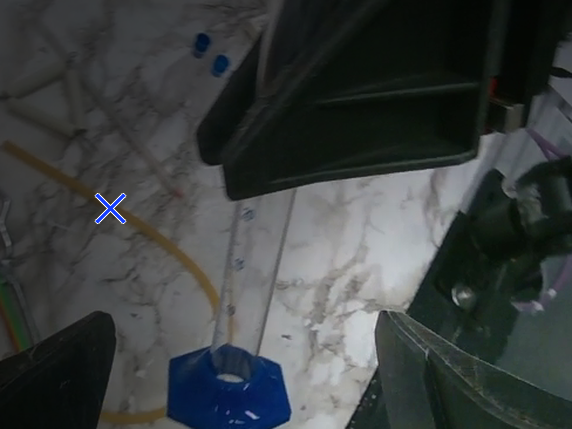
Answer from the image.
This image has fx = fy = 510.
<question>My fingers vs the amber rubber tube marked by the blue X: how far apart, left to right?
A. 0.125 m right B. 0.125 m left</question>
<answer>B</answer>
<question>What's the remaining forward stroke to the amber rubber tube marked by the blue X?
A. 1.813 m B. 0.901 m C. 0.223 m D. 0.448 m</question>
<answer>C</answer>
